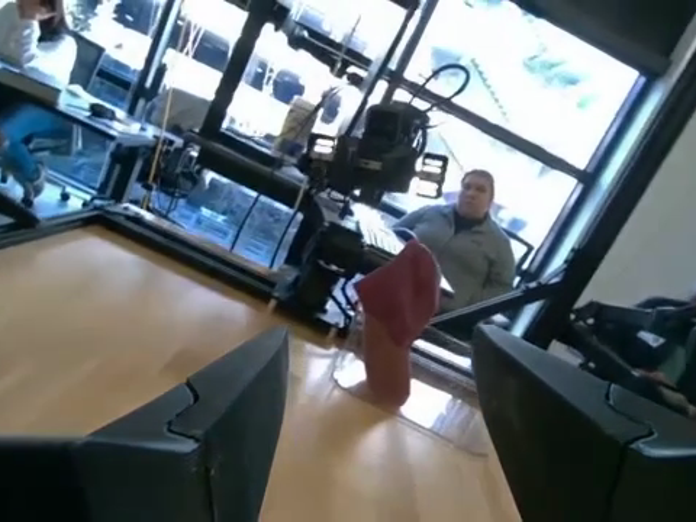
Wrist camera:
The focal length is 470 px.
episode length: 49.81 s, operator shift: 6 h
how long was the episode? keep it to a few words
49.81 seconds
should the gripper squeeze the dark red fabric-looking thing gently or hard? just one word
gently
Distance of the maroon hat near (x=399, y=315) relative to the point at (x=21, y=255)? Reply in plain English.
My estimate is 46 centimetres.
Can you tell how far the point at (x=54, y=135) is from the camera? Reply in plain English.
About 265 centimetres from the camera.
Need depth of the maroon hat near (x=399, y=315) from the camera. Reply in plain English.
Roughly 59 centimetres.
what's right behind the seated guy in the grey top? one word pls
window
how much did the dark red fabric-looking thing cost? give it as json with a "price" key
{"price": "can't tell from the photo"}
